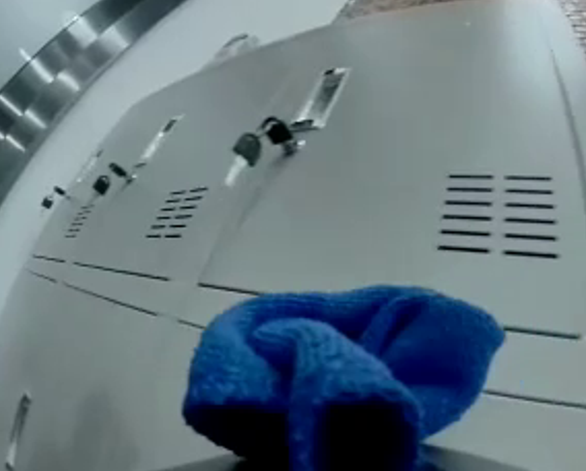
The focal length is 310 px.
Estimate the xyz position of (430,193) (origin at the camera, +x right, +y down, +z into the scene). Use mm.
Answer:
(86, -29, 187)

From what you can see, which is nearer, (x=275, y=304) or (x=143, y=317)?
(x=275, y=304)

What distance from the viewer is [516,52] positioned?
0.235 metres

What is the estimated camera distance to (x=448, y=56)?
0.273 m

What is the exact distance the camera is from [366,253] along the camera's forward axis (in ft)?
0.603

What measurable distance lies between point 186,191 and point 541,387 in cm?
34.8

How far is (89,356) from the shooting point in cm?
27.3

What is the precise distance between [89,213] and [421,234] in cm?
51.1

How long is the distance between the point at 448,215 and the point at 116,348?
286mm

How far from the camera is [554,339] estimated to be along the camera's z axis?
0.342 feet

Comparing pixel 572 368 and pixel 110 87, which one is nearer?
pixel 572 368

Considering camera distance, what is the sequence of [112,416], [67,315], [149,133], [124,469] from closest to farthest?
[124,469]
[112,416]
[67,315]
[149,133]

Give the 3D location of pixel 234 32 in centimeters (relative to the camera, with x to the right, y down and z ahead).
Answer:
(-24.1, -76.4, 111.3)

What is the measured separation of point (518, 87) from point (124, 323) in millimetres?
394

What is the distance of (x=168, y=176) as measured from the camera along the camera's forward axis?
390mm

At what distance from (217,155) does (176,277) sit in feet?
0.504

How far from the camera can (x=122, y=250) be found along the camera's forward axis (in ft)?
1.133

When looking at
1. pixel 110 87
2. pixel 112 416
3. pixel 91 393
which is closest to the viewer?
pixel 112 416

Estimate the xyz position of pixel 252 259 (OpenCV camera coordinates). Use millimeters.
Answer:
(-29, 17, 229)

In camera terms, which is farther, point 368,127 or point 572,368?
point 368,127

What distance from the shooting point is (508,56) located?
0.774ft

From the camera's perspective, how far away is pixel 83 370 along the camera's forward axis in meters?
0.267

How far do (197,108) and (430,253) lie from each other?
1.488 ft
